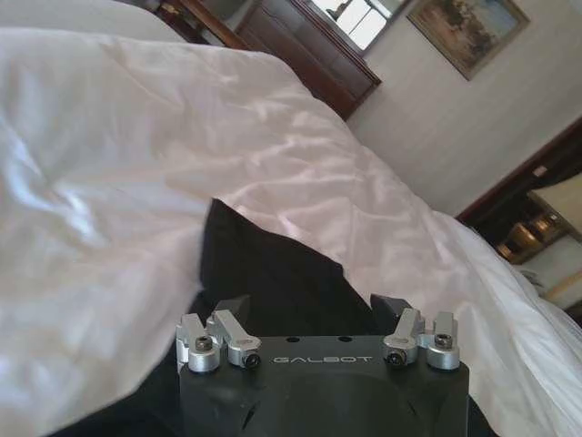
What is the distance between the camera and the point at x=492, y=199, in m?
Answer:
3.44 meters
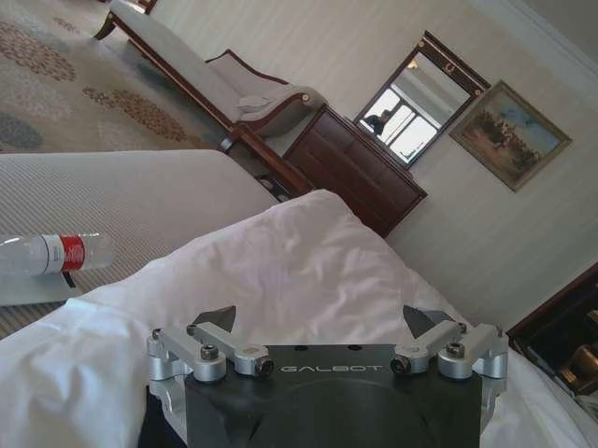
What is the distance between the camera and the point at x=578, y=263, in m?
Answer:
3.30 meters
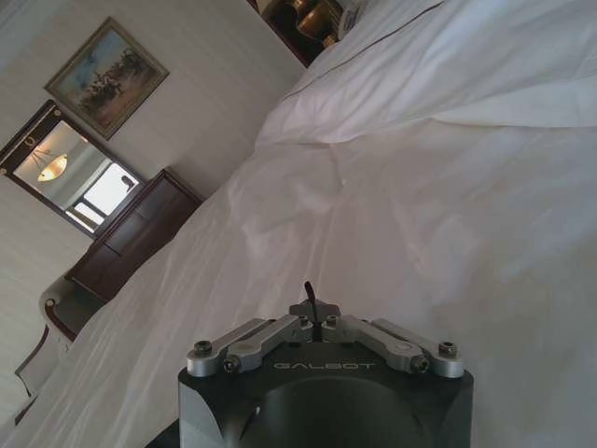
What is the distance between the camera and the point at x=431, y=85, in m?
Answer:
0.39 meters
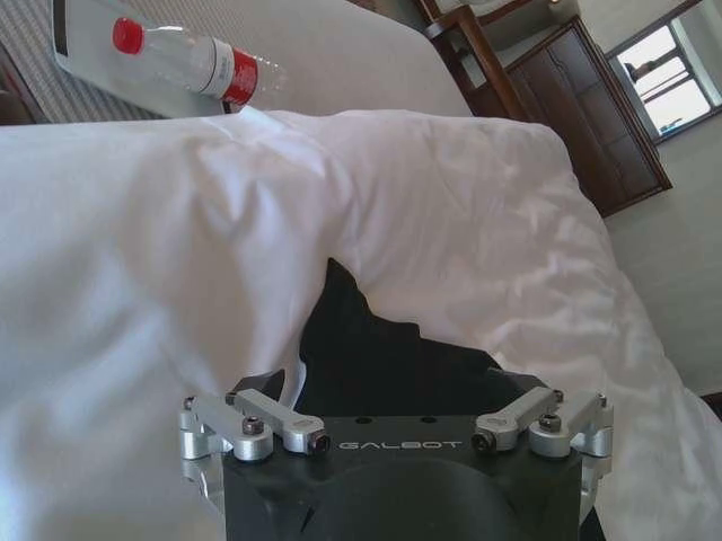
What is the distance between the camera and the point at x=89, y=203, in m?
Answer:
0.17 meters
